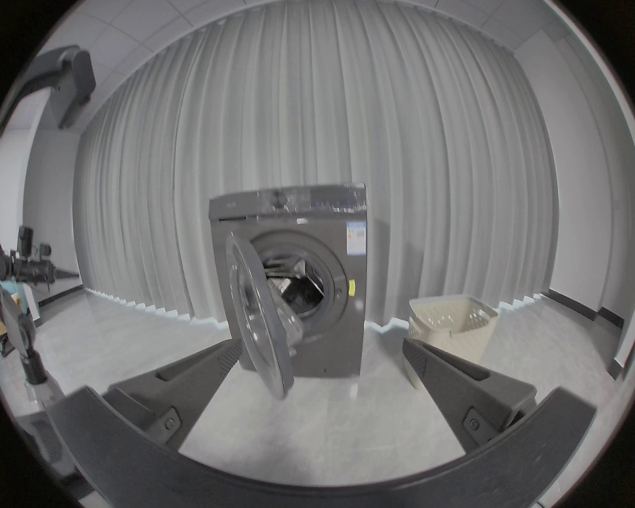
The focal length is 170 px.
How far off is the washing machine at (344,331) from whoever took this picture? Answer in centimeters. Roughly is fine. Return JSON.
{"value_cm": 64}

Quick one: depth of the point at (323,368)? Answer in centimeters. Roughly is fine. Return JSON.
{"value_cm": 69}

Is the point at (412,399) or is the point at (170,195) the farther one from the camera? Return JSON.
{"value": "point at (170,195)"}

What's the spatial distance between the washing machine at (344,331) and the point at (412,399)? Answer in centimeters. Roughly is fine. Return JSON.
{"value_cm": 44}

Estimate how far from the lens the point at (177,308) is. Answer in centimeters. Roughly is fine. Return JSON.
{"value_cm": 117}

is the point at (248,152) closer than 190 centimetres to the camera
Return JSON.
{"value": true}

Taking depth into account, what's the distance between the point at (323,368) and the point at (177,308)? Answer in centimeters. Roughly is fine. Return JSON.
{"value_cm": 131}

From this vantage point, how far off is the point at (372,296)? Answer in centimeters. Roughly is fine. Return JSON.
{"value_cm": 109}

